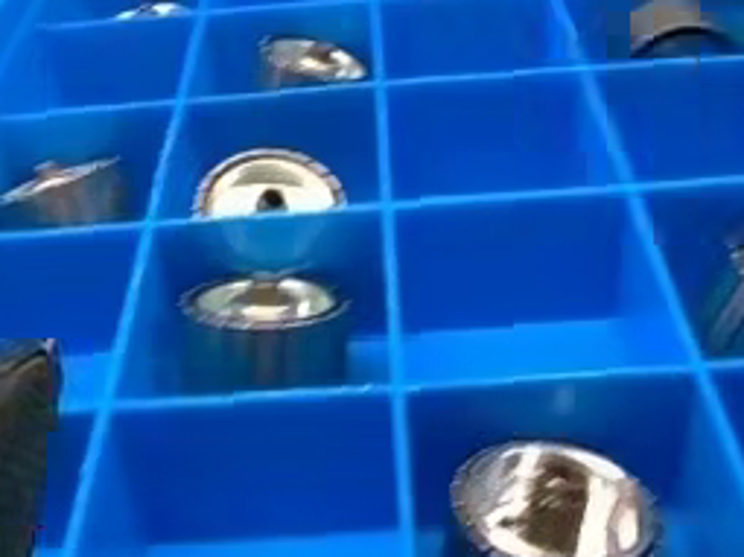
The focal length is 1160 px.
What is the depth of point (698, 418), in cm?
19.7
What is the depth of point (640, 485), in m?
0.195
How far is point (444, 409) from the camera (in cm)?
20.5
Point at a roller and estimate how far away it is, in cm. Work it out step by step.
Pixel: (549, 505)
Edges: (453, 514), (657, 514)
Size in the image = 657 − 453 = 204 px
Actual size ≈ 3.4 cm
Distance from the camera = focal length × actual size ÷ size in the image = 1160 × 3.4 ÷ 204 = 19.3 cm
